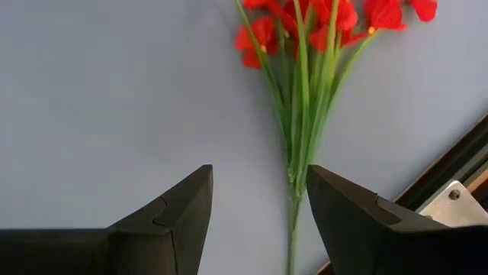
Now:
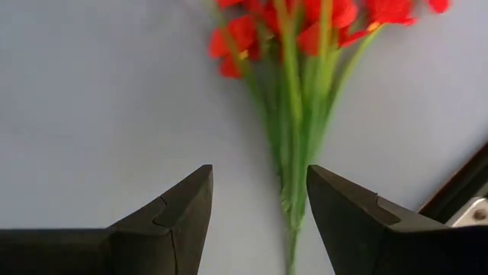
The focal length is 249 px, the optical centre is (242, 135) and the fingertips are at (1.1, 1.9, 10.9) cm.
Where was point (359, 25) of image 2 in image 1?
[359, 29]
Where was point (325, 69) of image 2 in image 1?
[331, 64]
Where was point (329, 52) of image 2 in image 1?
[334, 49]
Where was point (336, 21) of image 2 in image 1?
[341, 24]
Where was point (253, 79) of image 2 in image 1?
[269, 70]
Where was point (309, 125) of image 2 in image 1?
[315, 110]
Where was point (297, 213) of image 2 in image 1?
[301, 185]
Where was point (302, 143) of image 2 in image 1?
[308, 125]
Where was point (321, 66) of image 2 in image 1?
[327, 60]
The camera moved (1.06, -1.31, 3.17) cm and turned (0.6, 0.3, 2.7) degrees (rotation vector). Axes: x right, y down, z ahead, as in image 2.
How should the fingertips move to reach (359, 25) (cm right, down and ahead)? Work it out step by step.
Match in image 1: (359, 29)
Lens distortion: small
Without the rotation = (359, 29) rotated by (-0.6, -0.3, -2.7) degrees = (352, 27)
Shift in x = 352 - 359 = -7 px, too small to triangulate
Depth ≈ 14.6 cm
Right of the camera = (x - centre x) * depth / focal length = (359 - 242) * 14.6 / 249 = 6.9 cm
Down from the camera = (y - centre y) * depth / focal length = (25 - 135) * 14.6 / 249 = -6.4 cm
From the fingertips = (right, down, depth) - fingertips = (6.9, -6.4, 14.6) - (1.1, 1.9, 10.9) = (5.8, -8.3, 3.7) cm
Would closing now pinch that exact spot? no
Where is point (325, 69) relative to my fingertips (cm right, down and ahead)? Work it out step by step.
Match in image 1: (331, 64)
Lens distortion: small
Without the rotation = (331, 64) rotated by (-0.6, -0.3, -2.7) degrees = (326, 63)
Shift in y = 63 - 69 = -6 px, too small to triangulate
Depth ≈ 14.3 cm
Right of the camera = (x - centre x) * depth / focal length = (325 - 242) * 14.3 / 249 = 4.8 cm
Down from the camera = (y - centre y) * depth / focal length = (69 - 135) * 14.3 / 249 = -3.8 cm
From the fingertips = (right, down, depth) - fingertips = (4.8, -3.8, 14.3) - (1.1, 1.9, 10.9) = (3.7, -5.7, 3.4) cm
Would closing now pinch that exact spot? no
